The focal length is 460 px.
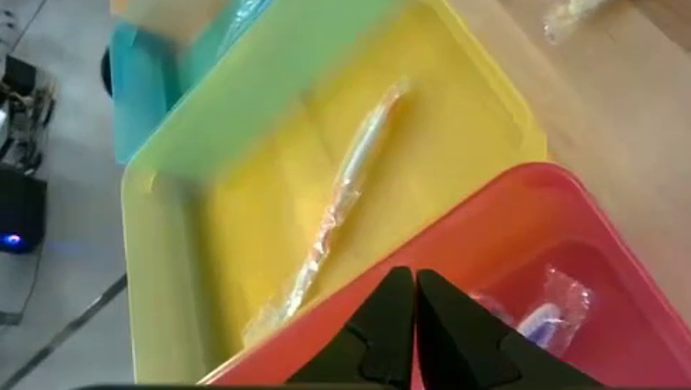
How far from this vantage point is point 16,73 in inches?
141.33

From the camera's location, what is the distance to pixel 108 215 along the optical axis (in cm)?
237.9

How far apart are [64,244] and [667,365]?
2970 millimetres

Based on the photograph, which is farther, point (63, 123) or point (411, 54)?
point (63, 123)

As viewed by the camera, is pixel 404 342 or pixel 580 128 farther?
pixel 580 128

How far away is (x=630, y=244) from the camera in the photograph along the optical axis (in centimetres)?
18.2

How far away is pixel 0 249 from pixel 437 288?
3.319 metres

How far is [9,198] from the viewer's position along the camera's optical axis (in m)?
2.818

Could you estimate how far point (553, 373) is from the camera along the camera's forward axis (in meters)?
0.058

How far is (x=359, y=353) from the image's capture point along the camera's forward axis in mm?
64

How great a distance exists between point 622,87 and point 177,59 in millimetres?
430

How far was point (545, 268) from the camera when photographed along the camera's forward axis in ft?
0.659

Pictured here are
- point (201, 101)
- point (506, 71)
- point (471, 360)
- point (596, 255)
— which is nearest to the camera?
point (471, 360)

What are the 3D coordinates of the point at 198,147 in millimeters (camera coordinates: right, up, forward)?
(-110, 36, 357)

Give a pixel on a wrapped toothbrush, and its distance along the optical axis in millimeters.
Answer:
(543, 325), 185 millimeters

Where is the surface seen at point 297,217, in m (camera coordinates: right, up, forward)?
(-0.032, -0.015, 0.317)

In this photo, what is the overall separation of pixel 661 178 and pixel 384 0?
0.197 metres

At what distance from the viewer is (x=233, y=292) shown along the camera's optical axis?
336 mm
